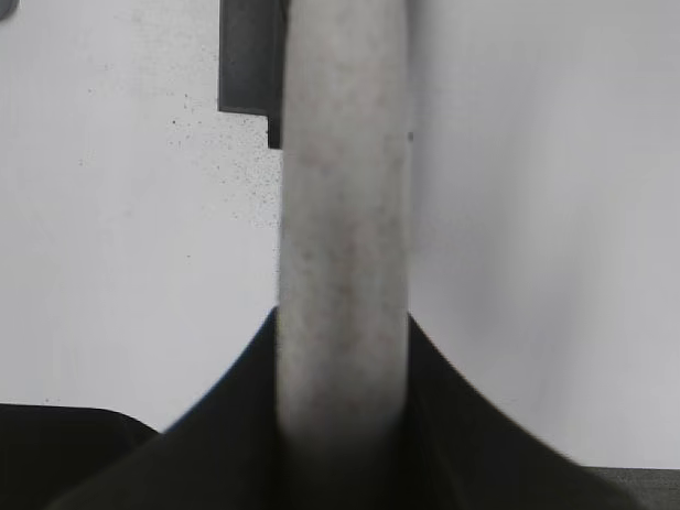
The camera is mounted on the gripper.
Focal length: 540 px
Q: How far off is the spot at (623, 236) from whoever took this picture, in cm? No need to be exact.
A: 28 cm
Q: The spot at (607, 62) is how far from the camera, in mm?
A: 249 mm
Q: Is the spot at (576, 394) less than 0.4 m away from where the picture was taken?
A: yes
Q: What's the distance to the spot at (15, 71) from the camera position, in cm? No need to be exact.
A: 24 cm
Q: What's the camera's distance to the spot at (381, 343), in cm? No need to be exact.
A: 9 cm
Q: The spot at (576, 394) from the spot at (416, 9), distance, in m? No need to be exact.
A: 0.22 m
